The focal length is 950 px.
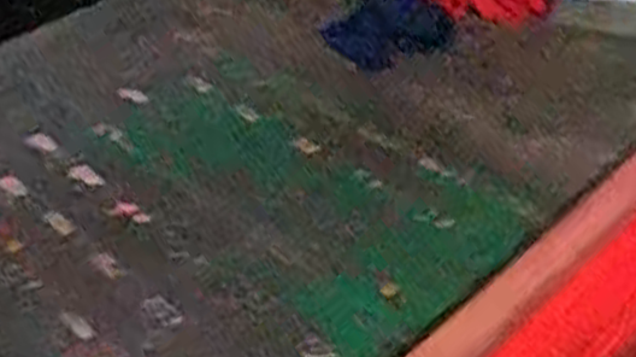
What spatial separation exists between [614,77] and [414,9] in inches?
9.12

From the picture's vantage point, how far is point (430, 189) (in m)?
0.745

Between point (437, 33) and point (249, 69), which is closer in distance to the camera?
point (437, 33)

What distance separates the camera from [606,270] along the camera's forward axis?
0.652m

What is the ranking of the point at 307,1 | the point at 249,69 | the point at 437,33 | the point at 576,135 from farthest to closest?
the point at 249,69 → the point at 307,1 → the point at 437,33 → the point at 576,135

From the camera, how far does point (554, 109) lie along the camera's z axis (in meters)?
0.876

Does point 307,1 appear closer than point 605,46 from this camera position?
No

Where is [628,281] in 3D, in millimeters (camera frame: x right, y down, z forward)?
(213, 71, 648)

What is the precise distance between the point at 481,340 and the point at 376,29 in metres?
0.475

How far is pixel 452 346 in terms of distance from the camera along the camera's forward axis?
59.7 centimetres

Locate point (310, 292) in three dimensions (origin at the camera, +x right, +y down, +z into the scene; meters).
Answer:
(-0.005, 0.080, 0.675)

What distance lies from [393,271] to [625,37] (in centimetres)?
39.9

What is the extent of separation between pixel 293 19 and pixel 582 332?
60.4 cm

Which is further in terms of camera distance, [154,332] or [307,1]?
[307,1]

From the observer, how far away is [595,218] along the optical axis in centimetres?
67.6

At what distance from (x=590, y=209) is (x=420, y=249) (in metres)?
0.127

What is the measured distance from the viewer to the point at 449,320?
0.608 metres

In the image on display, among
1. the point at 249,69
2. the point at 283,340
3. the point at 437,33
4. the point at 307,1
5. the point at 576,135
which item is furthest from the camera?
the point at 249,69

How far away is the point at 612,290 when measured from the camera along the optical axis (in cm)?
64.2

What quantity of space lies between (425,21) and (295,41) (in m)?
0.205

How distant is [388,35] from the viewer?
989mm

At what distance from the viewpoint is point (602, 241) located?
0.667 m

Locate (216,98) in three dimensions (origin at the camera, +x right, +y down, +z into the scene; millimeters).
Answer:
(-109, -86, 1021)
